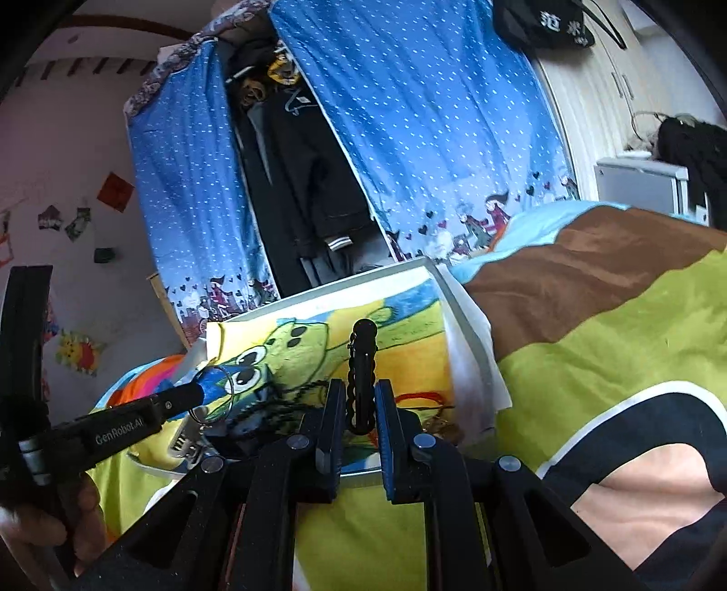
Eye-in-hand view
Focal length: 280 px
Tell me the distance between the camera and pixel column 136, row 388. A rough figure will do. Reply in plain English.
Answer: About 499 mm.
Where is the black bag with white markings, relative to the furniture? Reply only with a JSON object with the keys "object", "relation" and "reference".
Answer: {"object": "black bag", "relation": "on", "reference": "wardrobe"}
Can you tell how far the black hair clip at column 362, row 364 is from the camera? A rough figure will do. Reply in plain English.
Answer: It's about 119 mm away.
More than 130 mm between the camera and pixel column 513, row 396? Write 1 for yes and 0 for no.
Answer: 1
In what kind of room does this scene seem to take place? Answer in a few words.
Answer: A bedroom
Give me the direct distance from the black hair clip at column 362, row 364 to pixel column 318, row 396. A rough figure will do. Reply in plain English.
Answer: Just about 135 mm.
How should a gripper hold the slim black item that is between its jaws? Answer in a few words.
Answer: Gently, around its middle
